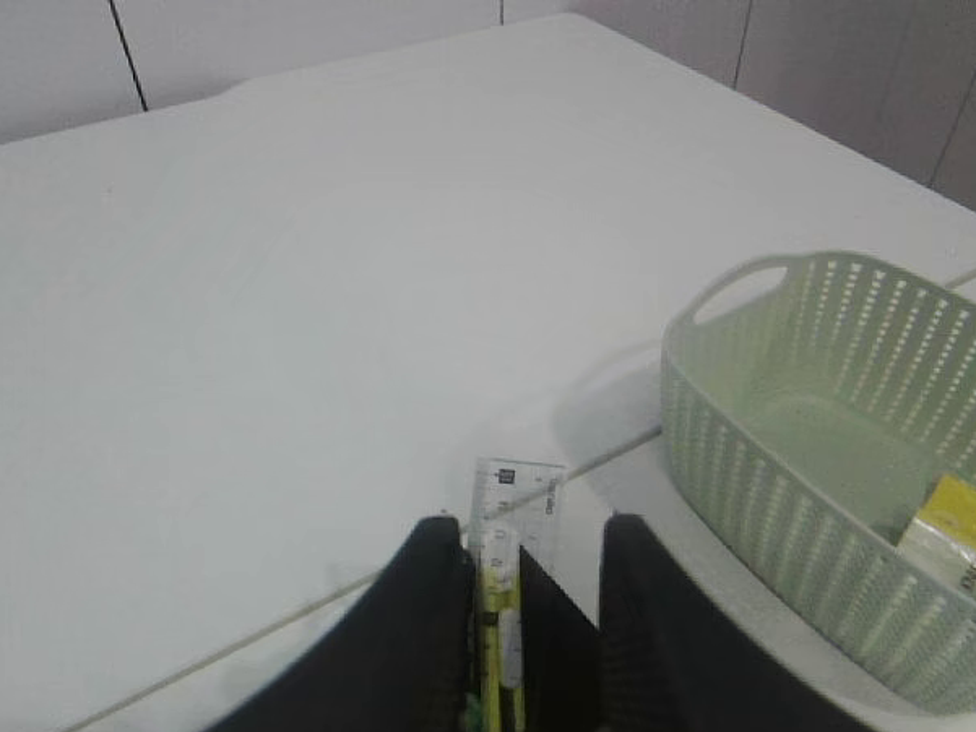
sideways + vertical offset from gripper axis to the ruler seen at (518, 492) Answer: Left: 0.3 cm / down: 6.1 cm.
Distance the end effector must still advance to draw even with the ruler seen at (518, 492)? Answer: Roughly 12.7 cm.
